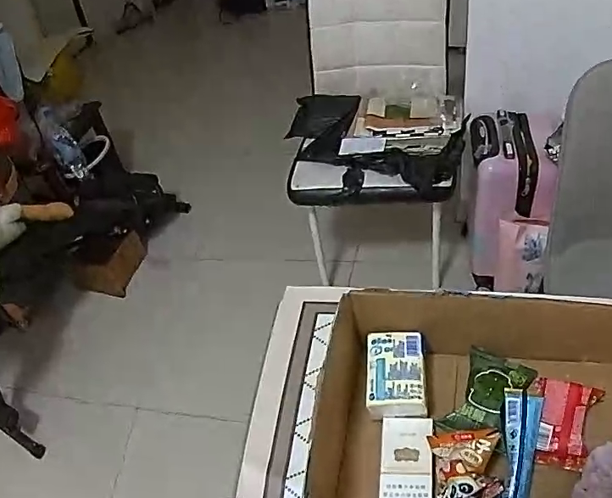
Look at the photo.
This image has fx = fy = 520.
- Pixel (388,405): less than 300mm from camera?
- No
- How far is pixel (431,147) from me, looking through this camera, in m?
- It's 1.318m away.
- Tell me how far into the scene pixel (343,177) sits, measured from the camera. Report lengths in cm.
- Its depth is about 135.0cm.
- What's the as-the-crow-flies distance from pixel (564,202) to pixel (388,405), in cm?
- It comes to 70.2cm.
